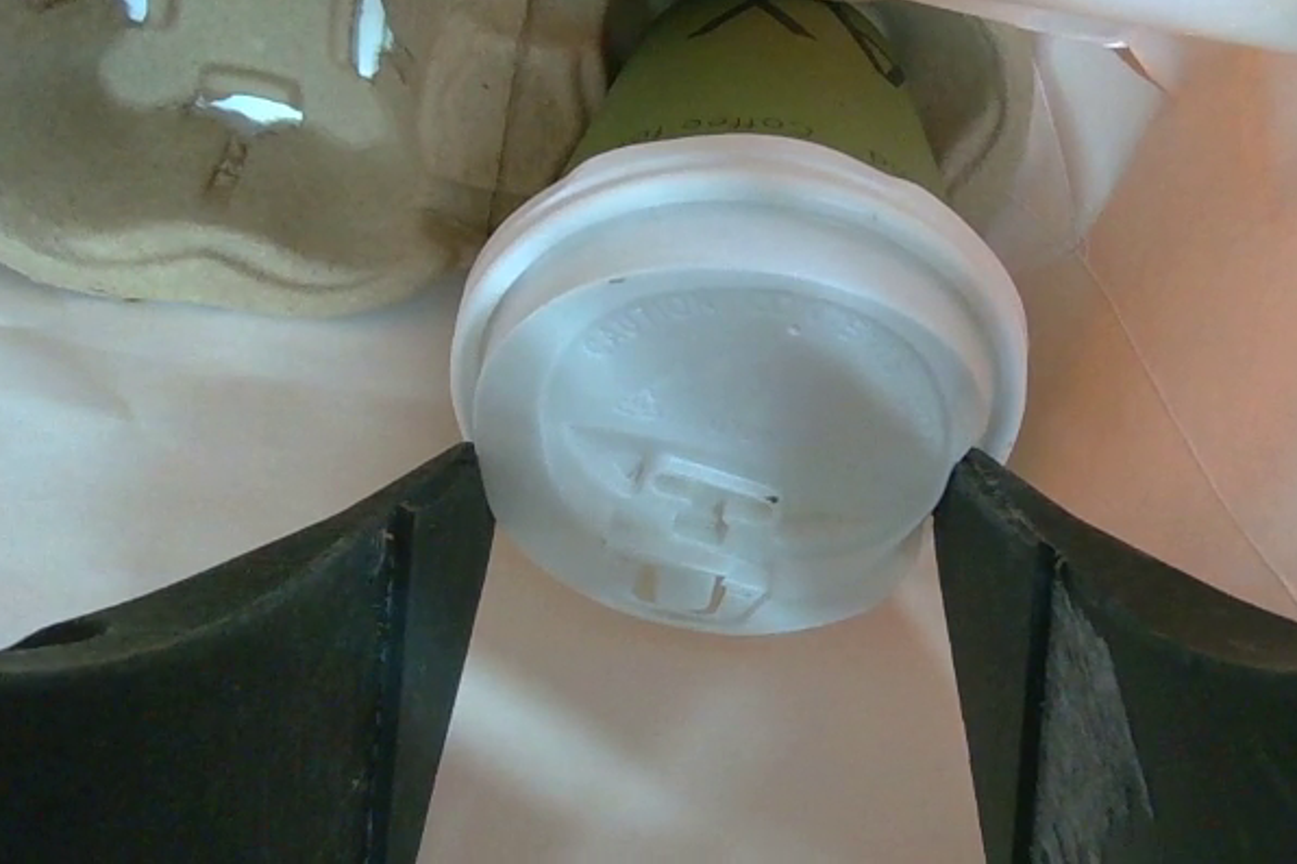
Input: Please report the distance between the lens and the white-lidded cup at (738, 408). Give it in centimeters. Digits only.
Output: 12.7
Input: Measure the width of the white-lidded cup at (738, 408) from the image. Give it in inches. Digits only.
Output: 3.2
